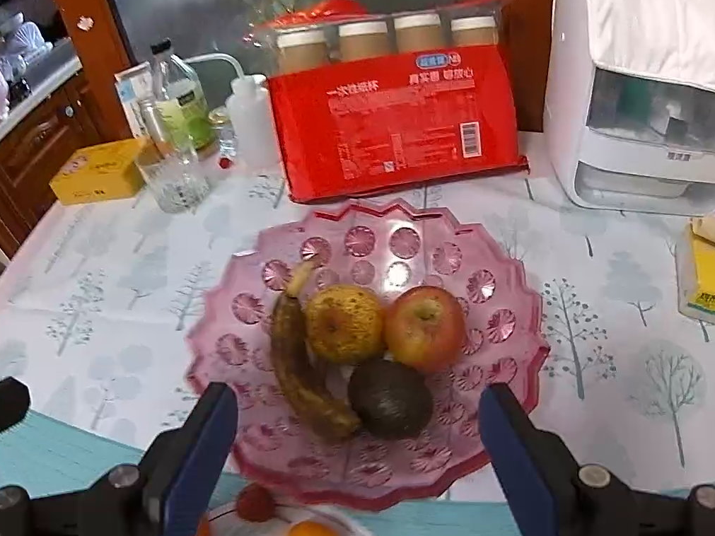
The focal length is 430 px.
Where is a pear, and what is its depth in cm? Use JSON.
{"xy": [346, 322], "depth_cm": 33.7}
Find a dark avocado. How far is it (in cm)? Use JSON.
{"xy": [392, 400], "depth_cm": 28.6}
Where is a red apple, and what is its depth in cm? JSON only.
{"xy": [423, 329], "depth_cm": 31.1}
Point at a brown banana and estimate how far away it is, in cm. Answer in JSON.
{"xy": [303, 382], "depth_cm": 32.0}
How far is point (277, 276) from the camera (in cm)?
39.5
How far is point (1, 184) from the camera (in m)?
1.027
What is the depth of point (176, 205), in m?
0.539
